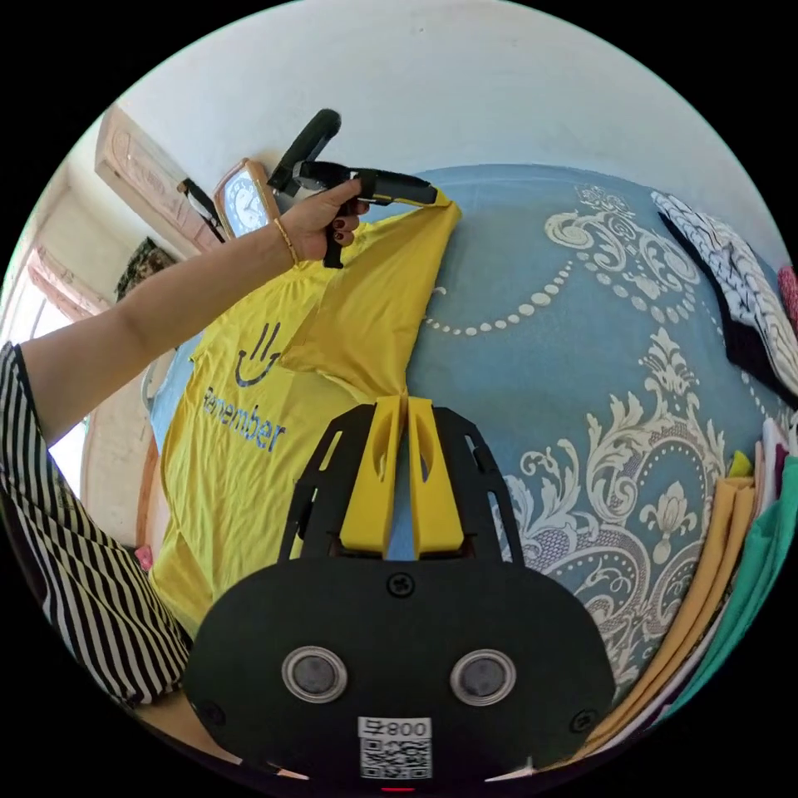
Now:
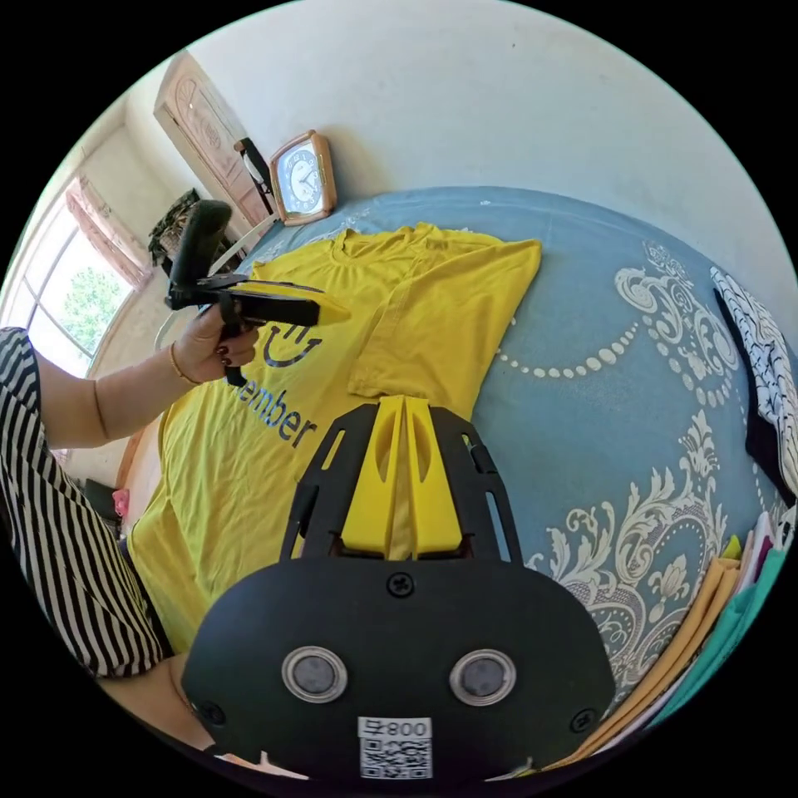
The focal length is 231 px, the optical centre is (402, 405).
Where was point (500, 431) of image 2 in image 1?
[439, 394]
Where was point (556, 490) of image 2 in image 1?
[504, 438]
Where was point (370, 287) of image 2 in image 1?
[315, 294]
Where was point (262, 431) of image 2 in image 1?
[243, 445]
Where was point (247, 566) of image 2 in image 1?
[247, 570]
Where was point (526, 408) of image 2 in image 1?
[461, 366]
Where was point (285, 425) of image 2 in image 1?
[260, 435]
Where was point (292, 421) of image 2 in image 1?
[265, 429]
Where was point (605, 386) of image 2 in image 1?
[542, 327]
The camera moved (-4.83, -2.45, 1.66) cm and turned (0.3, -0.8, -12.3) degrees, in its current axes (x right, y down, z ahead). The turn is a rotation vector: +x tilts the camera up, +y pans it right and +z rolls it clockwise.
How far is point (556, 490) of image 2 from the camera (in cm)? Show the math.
Same point in image 1: (504, 438)
Lens distortion: too large to triangulate
Depth ≈ 15.5 cm
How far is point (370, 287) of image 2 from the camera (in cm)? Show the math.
Same point in image 1: (315, 294)
Lens distortion: too large to triangulate
Depth ≈ 33.6 cm
